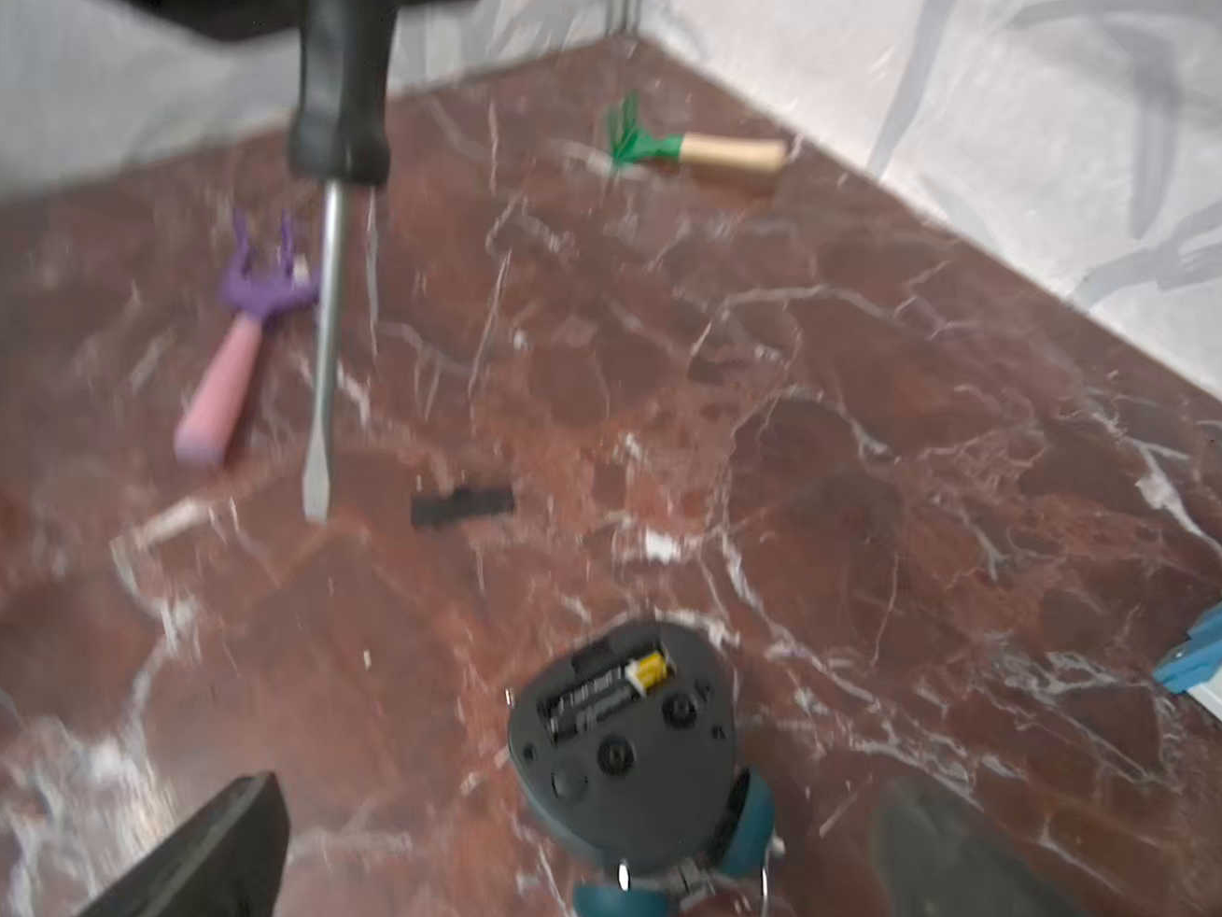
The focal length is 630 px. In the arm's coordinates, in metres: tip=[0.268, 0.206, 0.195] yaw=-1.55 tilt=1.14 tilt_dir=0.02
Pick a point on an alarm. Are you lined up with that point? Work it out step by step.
Alarm: pixel (620, 741)
Going straight down, the gripper lands at: (577, 909)
Gap right in the image ≈ 0.016 m
Gap up in the image ≈ 0.046 m
Image right, in the arm's axes = (cos(yaw), sin(yaw)) = (cos(-1.55), sin(-1.55)) = (0.021, -1.000)
Image up, in the arm's axes = (-sin(yaw), cos(yaw)) = (1.000, 0.021)
Move = gap right × image right + gap up × image up = 0.016 × (0.021, -1.000) + 0.046 × (1.000, 0.021) = (0.046, -0.015) m
Target = tip + move = (0.268, 0.206) + (0.046, -0.015) = (0.314, 0.191) m
Distance to move = √(0.046² + (-0.015)²) = 0.048 m
Lined up (within 0.02 m)? 0.048 ≥ 0.02, so no
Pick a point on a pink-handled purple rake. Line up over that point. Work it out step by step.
Pink-handled purple rake: pixel (244, 347)
Going straight down, the gripper lands at: (577, 909)
Gap right in the image ≈ -0.216 m
Gap up in the image ≈ 0.277 m
Image right, in the arm's axes = (cos(yaw), sin(yaw)) = (cos(-1.55), sin(-1.55)) = (0.021, -1.000)
Image up, in the arm's axes = (-sin(yaw), cos(yaw)) = (1.000, 0.021)
Move = gap right × image right + gap up × image up = -0.216 × (0.021, -1.000) + 0.277 × (1.000, 0.021) = (0.272, 0.222) m
Target = tip + move = (0.268, 0.206) + (0.272, 0.222) = (0.540, 0.428) m
Distance to move = √(0.272² + 0.222²) = 0.351 m
Lined up to begin with (within 0.02 m)? 0.351 ≥ 0.02, so no
